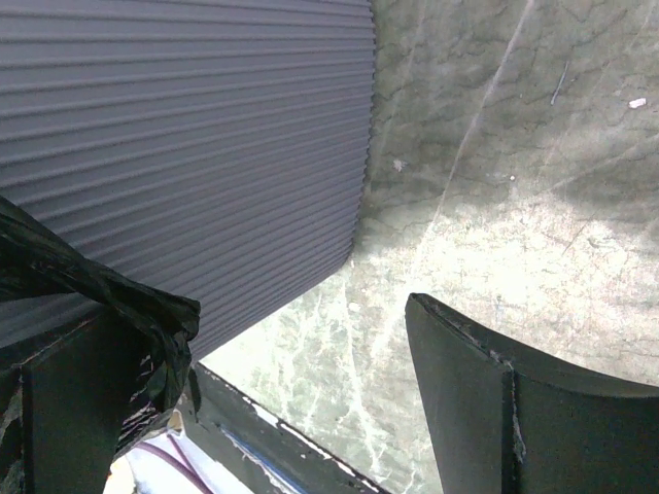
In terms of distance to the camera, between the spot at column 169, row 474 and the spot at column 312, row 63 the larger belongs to the spot at column 169, row 474.
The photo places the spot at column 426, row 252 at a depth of 23.1 cm.
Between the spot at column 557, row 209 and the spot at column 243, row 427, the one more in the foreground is the spot at column 557, row 209.
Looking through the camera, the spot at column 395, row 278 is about 25.0 cm away.
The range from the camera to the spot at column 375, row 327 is 27.2 cm.
